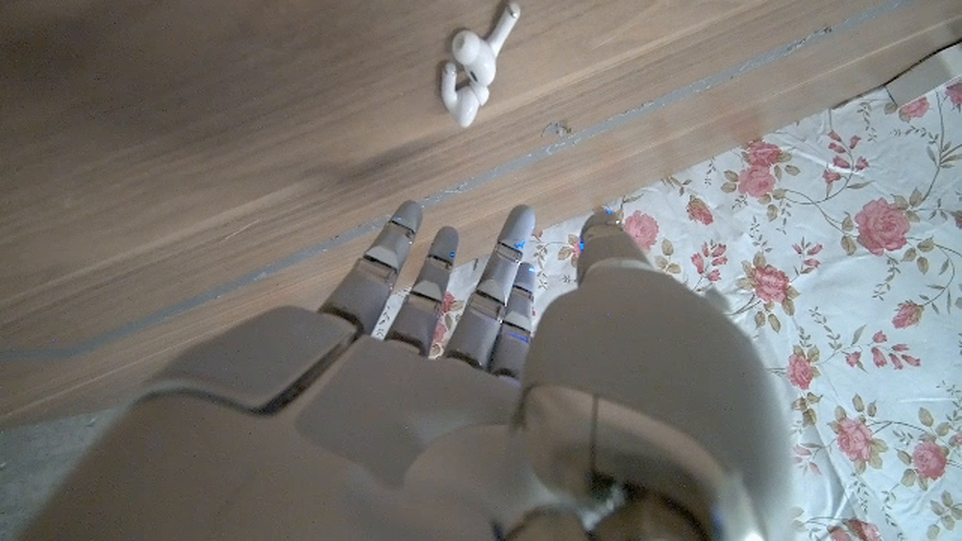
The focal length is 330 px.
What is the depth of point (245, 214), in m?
0.200
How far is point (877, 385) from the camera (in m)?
0.510
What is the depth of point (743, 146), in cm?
55.9
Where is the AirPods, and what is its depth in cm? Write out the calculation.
Position in the image: (474, 74)
Edge pixels: (451, 50), (496, 67)
Span in pixels = √((496 - 451)² + (67 - 50)²) = 48 px
Real span ≈ 2.3 cm
Distance from the camera = focal length × real span / span in pixels = 330 × 2.3 / 48 = 15.8 cm
